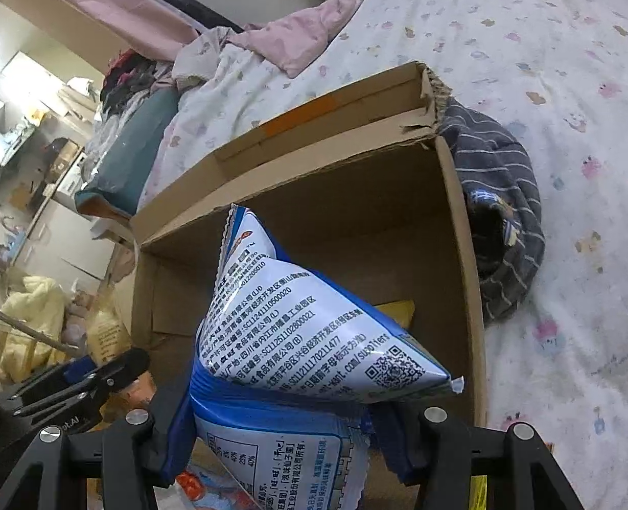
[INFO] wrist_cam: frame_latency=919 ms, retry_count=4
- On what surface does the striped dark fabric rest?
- It rests on a pale sheet with a small colourful print.
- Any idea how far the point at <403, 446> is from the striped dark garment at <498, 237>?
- I get 15.9 cm.
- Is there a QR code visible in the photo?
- Yes, a QR code is visible.
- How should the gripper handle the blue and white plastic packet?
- Gently, without puncturing it.
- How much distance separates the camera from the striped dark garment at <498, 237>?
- 17.9 cm, roughly.
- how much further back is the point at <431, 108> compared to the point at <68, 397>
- 4.7 cm, approximately.
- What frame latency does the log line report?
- 919 ms
